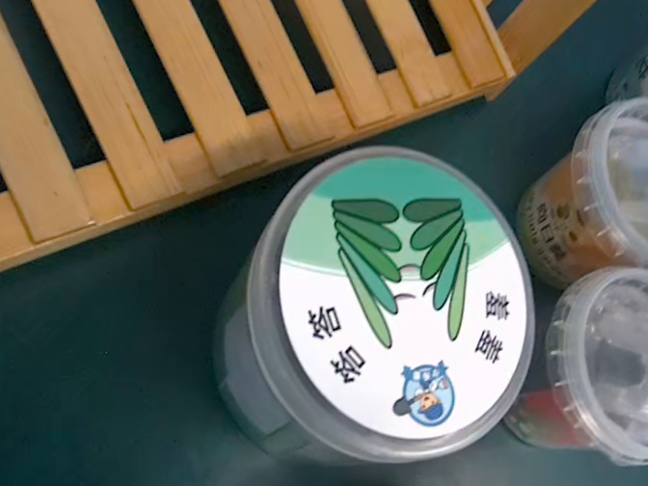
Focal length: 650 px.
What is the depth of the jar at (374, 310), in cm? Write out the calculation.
Actual size ≈ 8.1 cm
Opposite edges: (374, 148), (374, 461)
Apparent size = 461 - 148 = 313 px
Distance = focal length * actual size / apparent size = 650 * 8.1 / 313 = 16.8 cm
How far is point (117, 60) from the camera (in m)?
0.222
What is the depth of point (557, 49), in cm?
34.0
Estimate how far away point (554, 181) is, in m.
0.276
